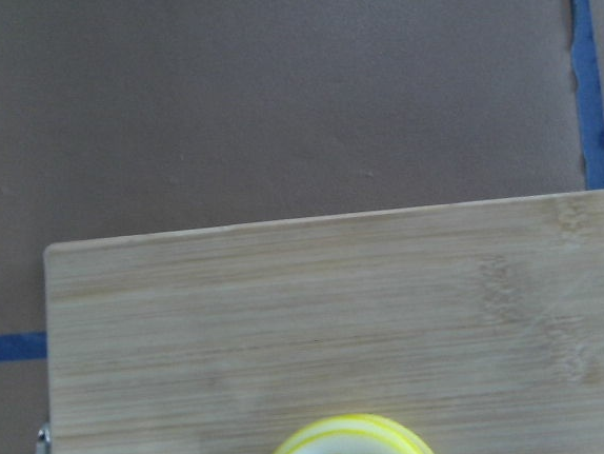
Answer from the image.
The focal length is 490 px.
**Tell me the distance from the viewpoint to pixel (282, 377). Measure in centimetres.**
16.7 cm

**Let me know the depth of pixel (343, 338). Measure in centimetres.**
16.8 cm

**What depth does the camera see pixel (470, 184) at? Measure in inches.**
7.5 in

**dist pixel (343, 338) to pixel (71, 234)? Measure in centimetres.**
11.4 cm

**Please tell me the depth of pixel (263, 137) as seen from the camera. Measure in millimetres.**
194 mm

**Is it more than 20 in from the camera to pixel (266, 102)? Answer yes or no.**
no

